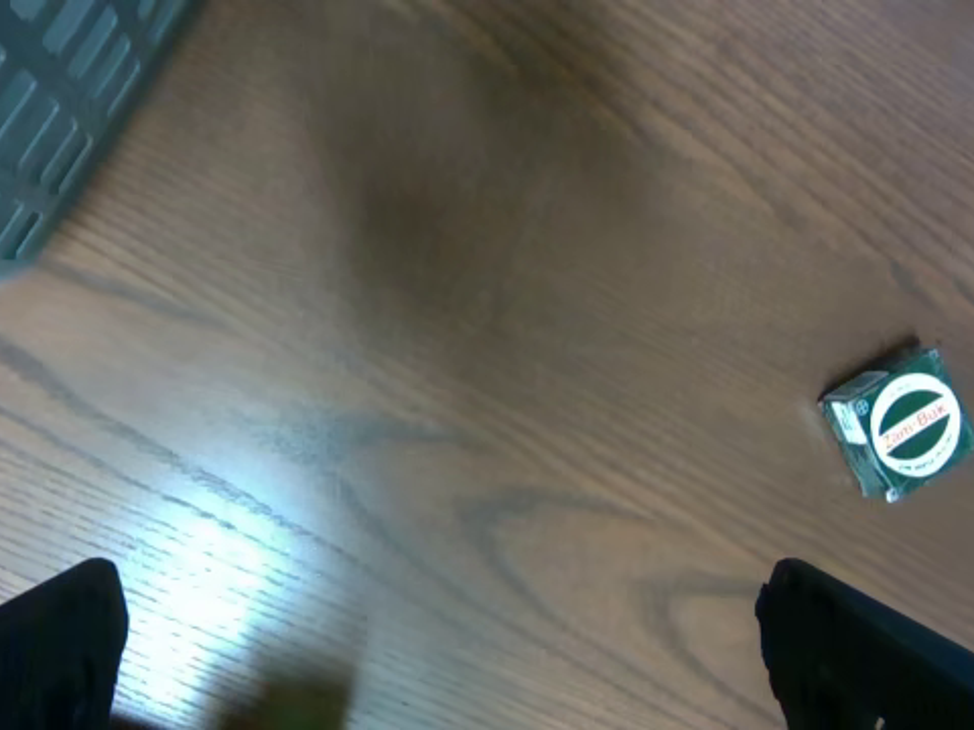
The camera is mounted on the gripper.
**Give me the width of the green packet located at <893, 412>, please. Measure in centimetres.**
Around 6.8 centimetres

